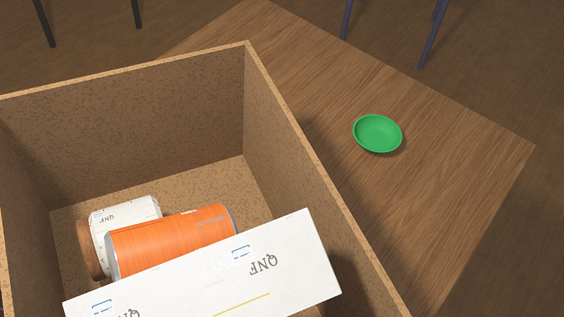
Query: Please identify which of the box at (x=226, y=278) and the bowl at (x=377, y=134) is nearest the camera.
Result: The closer one is the box.
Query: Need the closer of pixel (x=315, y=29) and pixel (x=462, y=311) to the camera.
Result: The nearer one is pixel (x=315, y=29).
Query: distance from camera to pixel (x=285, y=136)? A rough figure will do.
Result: About 56 centimetres.
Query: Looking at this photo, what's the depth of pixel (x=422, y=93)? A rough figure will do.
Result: That's 89 centimetres.
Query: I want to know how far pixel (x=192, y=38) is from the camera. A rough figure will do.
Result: Close to 93 centimetres.
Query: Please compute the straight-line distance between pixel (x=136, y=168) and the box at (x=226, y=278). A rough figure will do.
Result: Somewhere around 35 centimetres.
